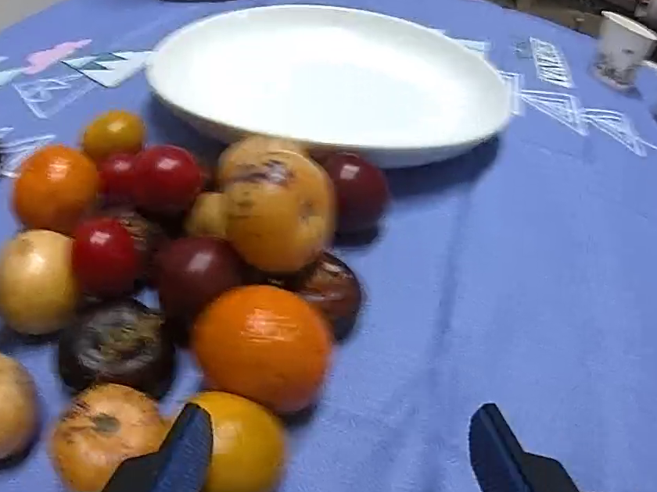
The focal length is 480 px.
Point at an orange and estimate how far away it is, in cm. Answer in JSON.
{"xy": [261, 344], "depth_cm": 14.4}
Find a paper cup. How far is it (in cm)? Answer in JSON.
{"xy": [626, 41], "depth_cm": 42.4}
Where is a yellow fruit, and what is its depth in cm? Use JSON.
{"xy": [249, 440], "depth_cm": 12.8}
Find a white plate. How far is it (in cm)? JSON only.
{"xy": [392, 90], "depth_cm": 34.7}
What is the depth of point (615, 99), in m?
0.445
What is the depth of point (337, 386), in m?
0.180
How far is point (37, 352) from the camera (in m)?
0.171
